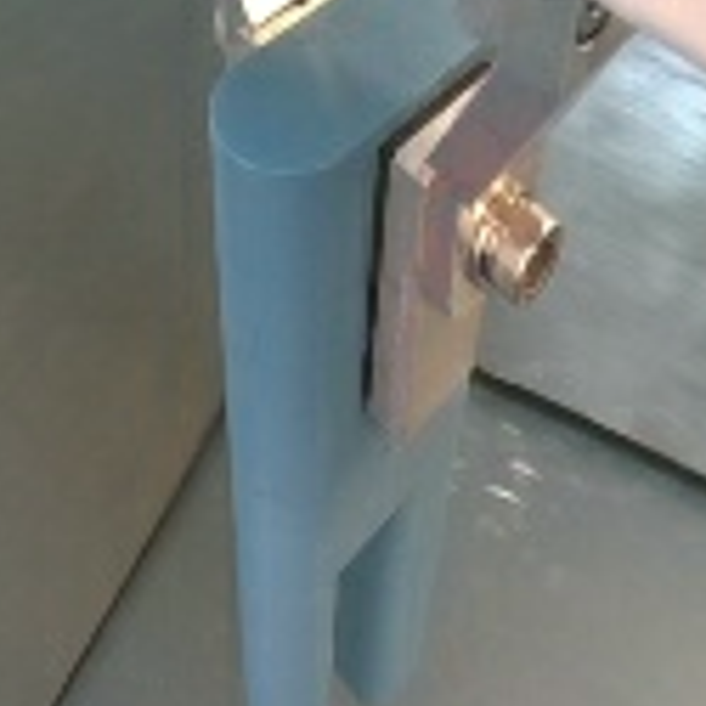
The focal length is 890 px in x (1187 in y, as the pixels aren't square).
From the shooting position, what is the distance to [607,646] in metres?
0.370

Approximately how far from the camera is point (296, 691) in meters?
0.200

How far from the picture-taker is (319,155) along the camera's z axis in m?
0.131

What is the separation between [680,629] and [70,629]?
255 millimetres

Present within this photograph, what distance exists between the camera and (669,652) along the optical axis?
1.215 feet

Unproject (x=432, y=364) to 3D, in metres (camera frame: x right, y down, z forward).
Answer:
(0.014, 0.002, 0.161)

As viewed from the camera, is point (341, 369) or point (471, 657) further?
point (471, 657)

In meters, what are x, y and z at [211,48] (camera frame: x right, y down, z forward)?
(-0.068, -0.109, 0.437)

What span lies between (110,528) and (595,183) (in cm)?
24.6

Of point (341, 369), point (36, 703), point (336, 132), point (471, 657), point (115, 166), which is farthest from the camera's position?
point (115, 166)

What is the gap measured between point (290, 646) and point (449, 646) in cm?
18.9

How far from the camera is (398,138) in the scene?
134 mm

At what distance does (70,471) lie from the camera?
352 mm

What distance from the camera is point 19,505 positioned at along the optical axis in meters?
0.335

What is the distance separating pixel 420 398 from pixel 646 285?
279mm

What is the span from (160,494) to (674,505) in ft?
0.764

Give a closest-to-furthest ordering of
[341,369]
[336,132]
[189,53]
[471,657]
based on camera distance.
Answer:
[336,132] < [341,369] < [471,657] < [189,53]

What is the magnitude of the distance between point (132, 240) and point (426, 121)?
27.7 cm

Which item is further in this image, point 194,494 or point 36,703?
point 194,494

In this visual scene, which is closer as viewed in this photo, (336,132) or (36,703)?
(336,132)

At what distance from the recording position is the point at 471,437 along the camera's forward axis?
16.63 inches

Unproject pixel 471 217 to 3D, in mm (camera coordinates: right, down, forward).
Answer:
(18, -15, 137)

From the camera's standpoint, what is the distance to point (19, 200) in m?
0.354
